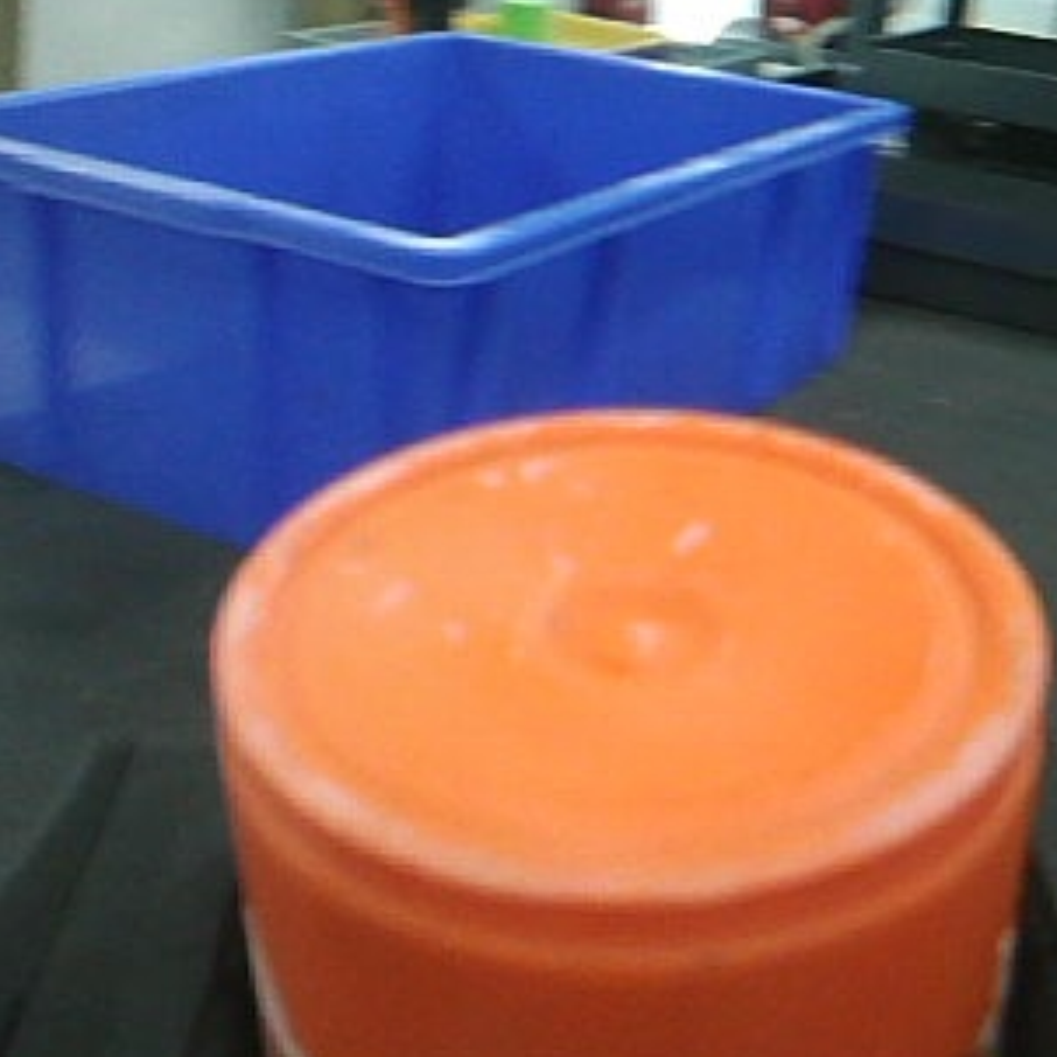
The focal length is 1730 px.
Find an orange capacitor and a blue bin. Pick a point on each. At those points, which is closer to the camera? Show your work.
Orange capacitor: at (628, 649), depth ≈ 9.2 cm
Blue bin: at (404, 278), depth ≈ 67.0 cm
Depths: 9.2 < 67.0
Closer to the camera: orange capacitor
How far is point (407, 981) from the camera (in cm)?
8.1
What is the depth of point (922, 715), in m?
0.087
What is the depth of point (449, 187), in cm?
122.6
